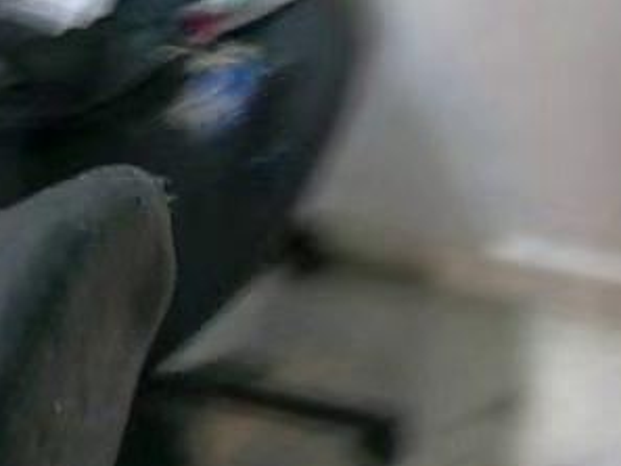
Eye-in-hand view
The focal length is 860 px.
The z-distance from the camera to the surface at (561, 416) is 903 millimeters.
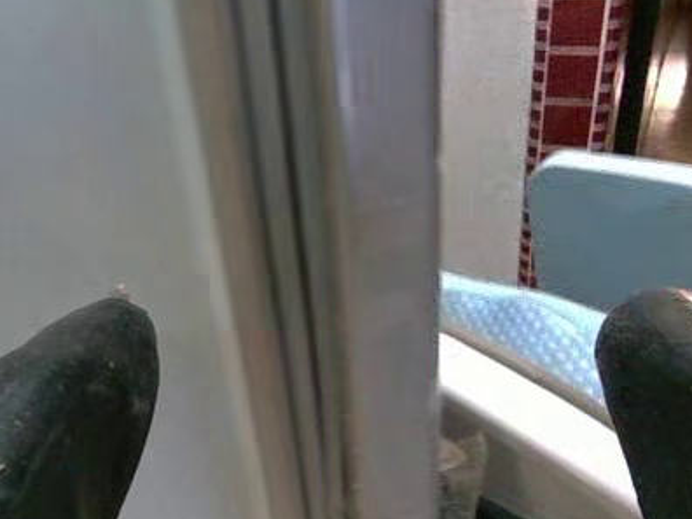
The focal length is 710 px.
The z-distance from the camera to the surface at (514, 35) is 744 millimeters.
